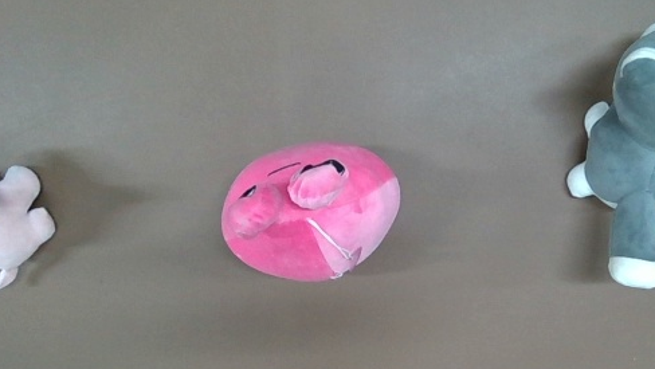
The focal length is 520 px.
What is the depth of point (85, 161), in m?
0.632
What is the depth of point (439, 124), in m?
0.616
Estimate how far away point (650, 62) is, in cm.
45.2
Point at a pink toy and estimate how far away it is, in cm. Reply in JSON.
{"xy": [309, 209], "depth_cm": 47.9}
